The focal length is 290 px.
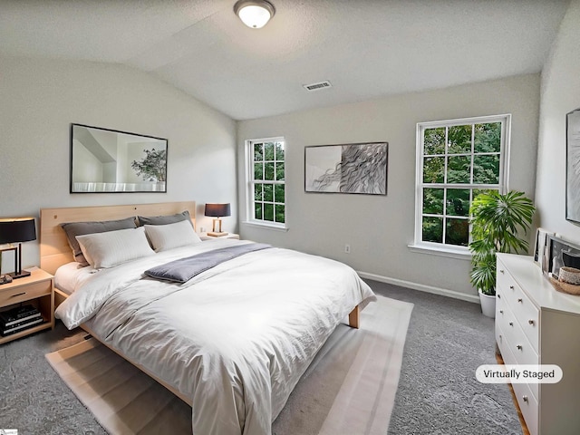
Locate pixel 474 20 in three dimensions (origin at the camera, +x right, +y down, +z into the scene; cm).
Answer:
(145, -155, 225)

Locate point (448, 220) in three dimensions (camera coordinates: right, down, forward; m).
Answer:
(1.89, 0.04, 3.42)

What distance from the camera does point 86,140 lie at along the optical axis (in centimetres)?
315

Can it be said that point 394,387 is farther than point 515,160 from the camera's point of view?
No

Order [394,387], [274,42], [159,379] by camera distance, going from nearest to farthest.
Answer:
[159,379], [394,387], [274,42]

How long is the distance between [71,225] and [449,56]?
4.09 m

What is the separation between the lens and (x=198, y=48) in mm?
3057

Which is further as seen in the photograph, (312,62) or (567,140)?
(312,62)

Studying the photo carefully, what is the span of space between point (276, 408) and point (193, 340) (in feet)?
1.87

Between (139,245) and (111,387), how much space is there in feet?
4.71

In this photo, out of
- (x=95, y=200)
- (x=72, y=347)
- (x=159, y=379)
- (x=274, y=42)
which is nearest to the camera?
(x=159, y=379)

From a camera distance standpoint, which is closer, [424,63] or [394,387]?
[394,387]

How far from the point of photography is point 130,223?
3.32m

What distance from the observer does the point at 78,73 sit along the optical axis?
3047 millimetres

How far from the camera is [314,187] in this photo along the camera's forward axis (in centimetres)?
431

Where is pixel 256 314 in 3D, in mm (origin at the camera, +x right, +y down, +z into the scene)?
(-198, 563, 1666)

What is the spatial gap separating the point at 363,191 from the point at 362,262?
98cm

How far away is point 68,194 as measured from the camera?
3.06m

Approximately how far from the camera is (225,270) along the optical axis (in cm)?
243

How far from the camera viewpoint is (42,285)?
2.49 m

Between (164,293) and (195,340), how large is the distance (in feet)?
2.24

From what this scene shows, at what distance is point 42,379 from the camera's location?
193 centimetres

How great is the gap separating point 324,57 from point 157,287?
268cm
